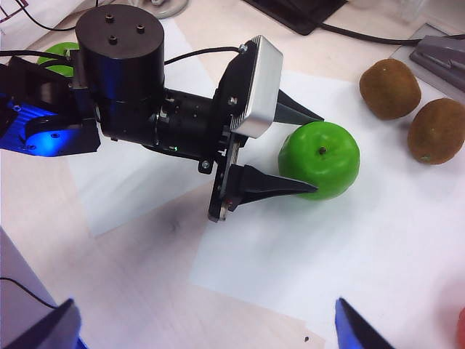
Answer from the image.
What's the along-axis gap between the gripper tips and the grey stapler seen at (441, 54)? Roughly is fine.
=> About 15 inches.
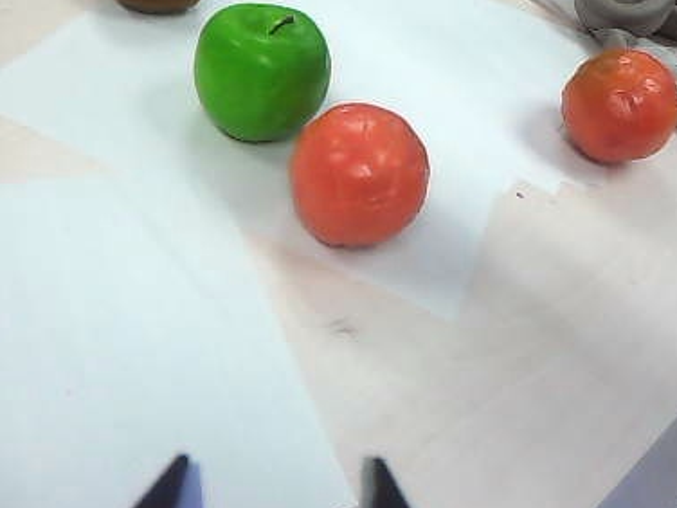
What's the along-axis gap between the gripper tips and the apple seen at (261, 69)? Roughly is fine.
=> About 14 inches.
